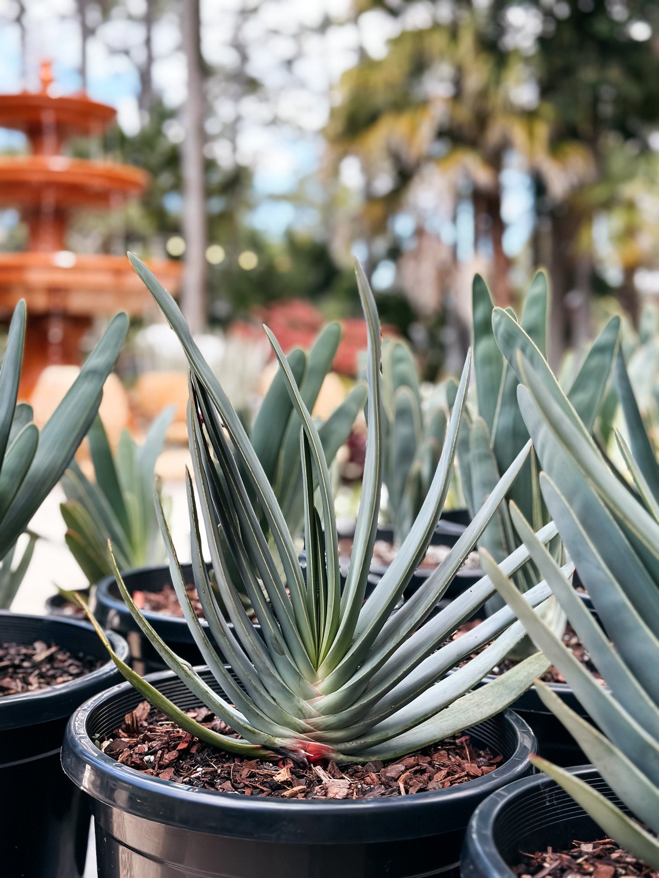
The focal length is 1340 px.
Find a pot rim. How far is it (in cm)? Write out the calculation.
Position in the image: (272, 811)
Edge pixels: (69, 776), (526, 772)
Span in the image = √((526 − 69)² + (776 − 772)²) = 457 px
Physical span ≈ 27.5 cm
Distance from the camera = focal length × physical span ÷ span in the image = 1340 × 27.5 ÷ 457 = 80.6 cm
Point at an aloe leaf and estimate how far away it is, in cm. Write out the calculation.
Position in the image: (367, 490)
Edge pixels: (329, 673), (360, 265)
Span in the image = √((360 − 329)² + (673 − 265)²) = 409 px
Physical span ≈ 26.9 cm
Distance from the camera = focal length × physical span ÷ span in the image = 1340 × 26.9 ÷ 409 = 88.1 cm
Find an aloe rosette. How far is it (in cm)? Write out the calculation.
Position in the image: (316, 622)
Edge pixels: (133, 260), (422, 745)
Span in the image = √((422 − 133)² + (745 − 260)²) = 565 px
Physical span ≈ 37.4 cm
Distance from the camera = focal length × physical span ÷ span in the image = 1340 × 37.4 ÷ 565 = 88.7 cm
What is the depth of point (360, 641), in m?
0.876
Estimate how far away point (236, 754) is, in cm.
91.9
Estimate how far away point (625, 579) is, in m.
0.757
